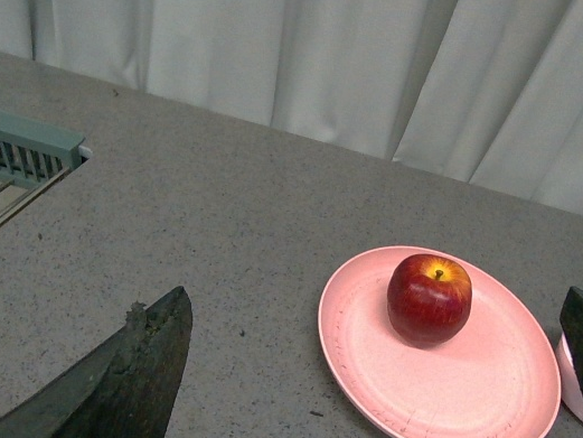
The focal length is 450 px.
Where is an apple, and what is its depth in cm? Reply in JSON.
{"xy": [430, 298], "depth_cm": 37.6}
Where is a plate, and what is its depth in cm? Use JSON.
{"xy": [467, 394], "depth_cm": 38.8}
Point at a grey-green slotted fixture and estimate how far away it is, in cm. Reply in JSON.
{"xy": [19, 164], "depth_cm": 58.5}
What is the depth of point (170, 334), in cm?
8.6
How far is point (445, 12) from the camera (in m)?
0.578
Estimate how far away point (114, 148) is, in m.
0.577
